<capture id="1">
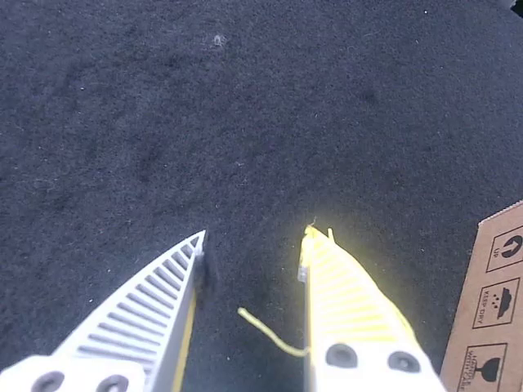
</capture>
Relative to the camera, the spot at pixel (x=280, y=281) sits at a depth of 0.171 m.
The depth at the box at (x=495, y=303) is 0.162 m.
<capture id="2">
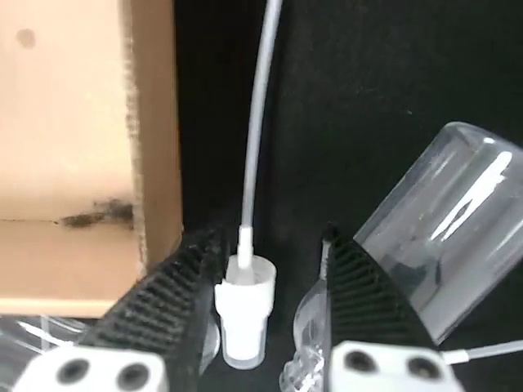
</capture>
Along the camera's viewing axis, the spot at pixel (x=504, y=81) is 0.127 m out.
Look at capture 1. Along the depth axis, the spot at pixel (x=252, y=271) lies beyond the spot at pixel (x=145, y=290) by 0.071 m.
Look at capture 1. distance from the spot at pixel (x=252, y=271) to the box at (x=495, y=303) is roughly 0.107 m
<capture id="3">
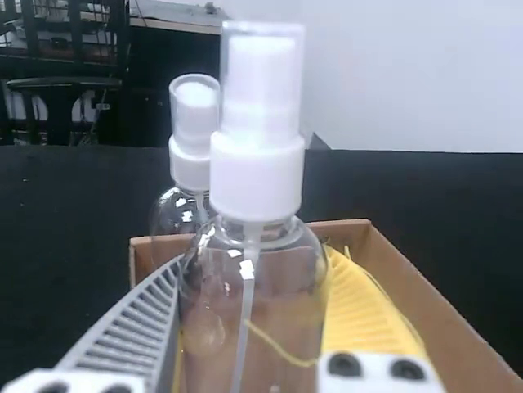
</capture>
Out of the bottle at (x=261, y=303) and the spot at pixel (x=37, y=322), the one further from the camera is the spot at pixel (x=37, y=322).
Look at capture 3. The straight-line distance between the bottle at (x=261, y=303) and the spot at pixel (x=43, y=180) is 0.313 m.
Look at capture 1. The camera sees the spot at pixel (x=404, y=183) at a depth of 0.210 m.
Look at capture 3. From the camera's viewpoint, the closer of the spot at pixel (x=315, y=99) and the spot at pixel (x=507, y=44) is the spot at pixel (x=507, y=44).
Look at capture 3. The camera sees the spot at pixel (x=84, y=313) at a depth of 0.224 m.
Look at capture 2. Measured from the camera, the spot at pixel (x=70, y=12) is 0.127 m away.
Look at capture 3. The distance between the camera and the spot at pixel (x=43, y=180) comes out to 0.337 m.
